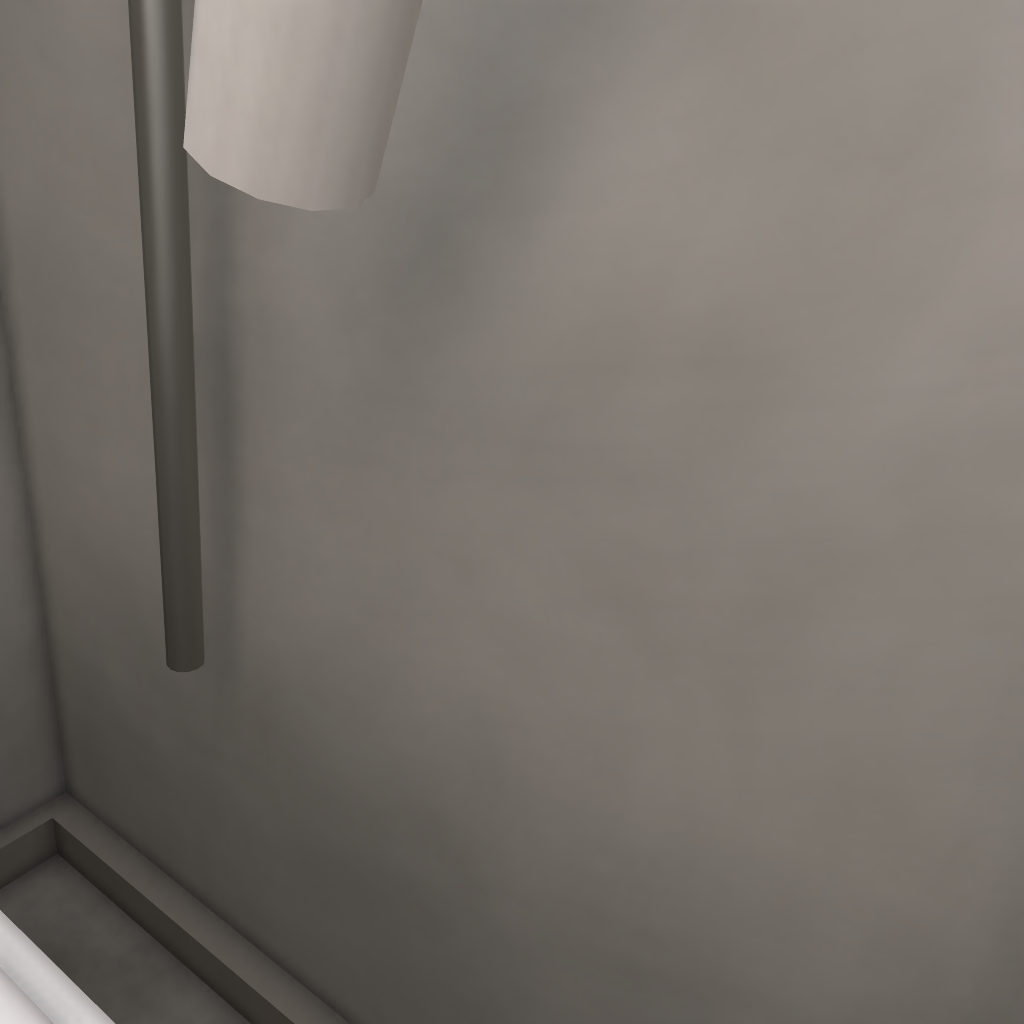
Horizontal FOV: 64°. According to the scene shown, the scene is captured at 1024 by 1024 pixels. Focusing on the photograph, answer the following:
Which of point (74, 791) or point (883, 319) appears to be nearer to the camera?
point (883, 319)

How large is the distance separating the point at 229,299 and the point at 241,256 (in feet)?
0.18

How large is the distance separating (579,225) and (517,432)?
0.628 ft

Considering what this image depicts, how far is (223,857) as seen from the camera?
1305 mm

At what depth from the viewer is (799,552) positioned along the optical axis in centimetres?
64.8

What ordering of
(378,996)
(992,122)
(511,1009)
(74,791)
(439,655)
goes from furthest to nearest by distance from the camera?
(74,791) → (378,996) → (511,1009) → (439,655) → (992,122)

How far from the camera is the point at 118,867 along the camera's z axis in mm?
1435

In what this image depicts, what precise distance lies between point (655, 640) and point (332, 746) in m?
0.52

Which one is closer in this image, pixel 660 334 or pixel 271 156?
pixel 271 156

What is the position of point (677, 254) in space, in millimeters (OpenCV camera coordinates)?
(128, -199, 632)

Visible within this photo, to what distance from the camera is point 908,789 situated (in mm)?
655

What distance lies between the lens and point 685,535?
69.8 cm

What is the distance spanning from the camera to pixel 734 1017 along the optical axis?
82.2 centimetres

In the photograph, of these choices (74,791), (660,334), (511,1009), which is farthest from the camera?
(74,791)

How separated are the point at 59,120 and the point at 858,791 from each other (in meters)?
1.14

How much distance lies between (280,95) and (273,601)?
2.338 ft

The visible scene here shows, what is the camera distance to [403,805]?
1.01 m

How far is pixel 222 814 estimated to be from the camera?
1267 mm

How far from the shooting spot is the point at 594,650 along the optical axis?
30.92 inches

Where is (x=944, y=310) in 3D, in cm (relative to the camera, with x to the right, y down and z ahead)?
(28.8, -13.4, 54.6)

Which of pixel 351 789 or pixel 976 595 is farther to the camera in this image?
pixel 351 789

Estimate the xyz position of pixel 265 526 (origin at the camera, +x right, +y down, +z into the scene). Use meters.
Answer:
(-0.303, 0.018, 1.005)

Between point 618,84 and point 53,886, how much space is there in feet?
5.28
